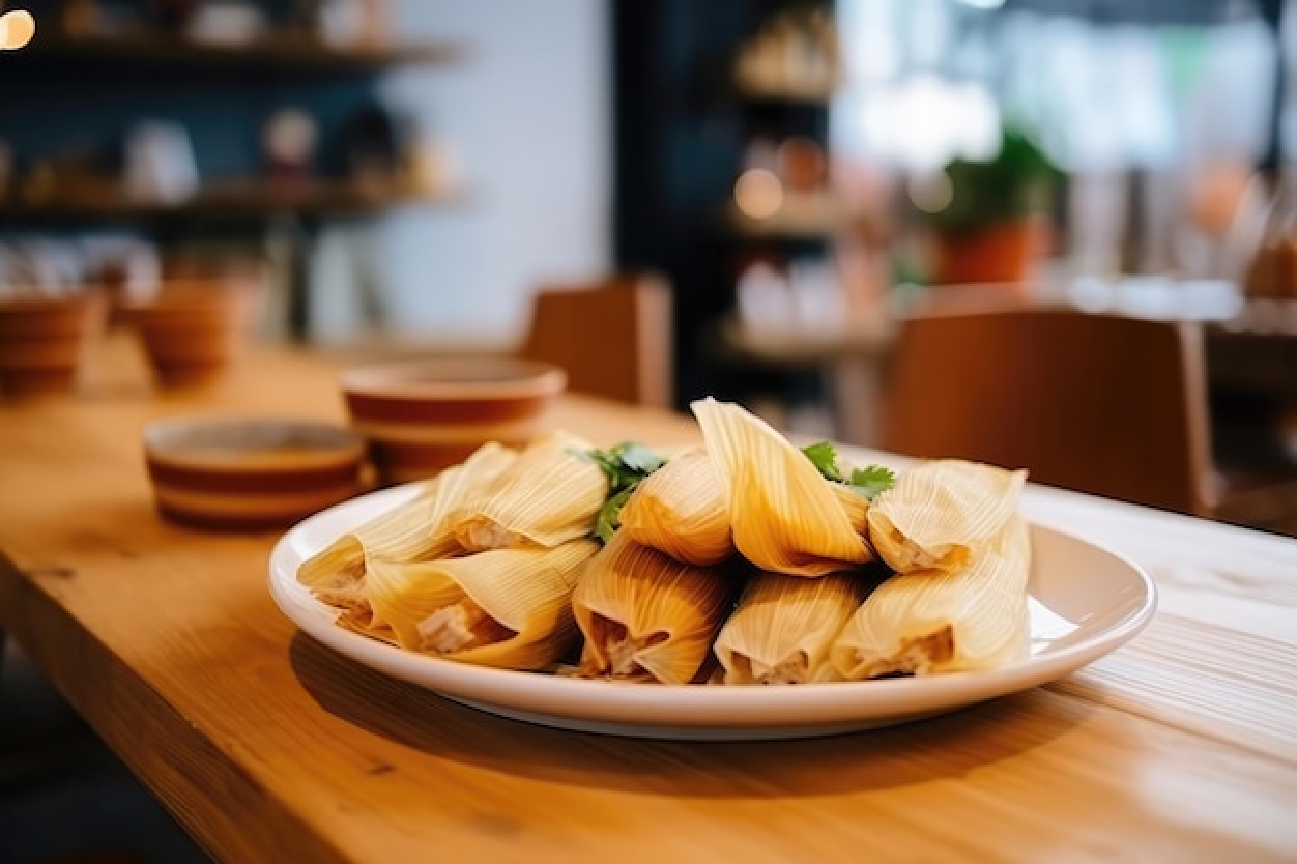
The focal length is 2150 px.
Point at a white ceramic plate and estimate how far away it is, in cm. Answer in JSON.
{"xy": [804, 709], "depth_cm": 71.9}
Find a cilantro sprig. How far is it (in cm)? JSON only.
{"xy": [620, 479], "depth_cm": 86.4}
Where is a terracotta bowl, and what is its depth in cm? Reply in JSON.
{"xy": [249, 469], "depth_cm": 104.2}
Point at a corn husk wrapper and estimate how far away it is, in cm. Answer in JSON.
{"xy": [485, 603], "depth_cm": 77.8}
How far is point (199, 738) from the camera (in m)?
0.773
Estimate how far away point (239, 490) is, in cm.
104.7
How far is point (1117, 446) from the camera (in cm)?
154.6
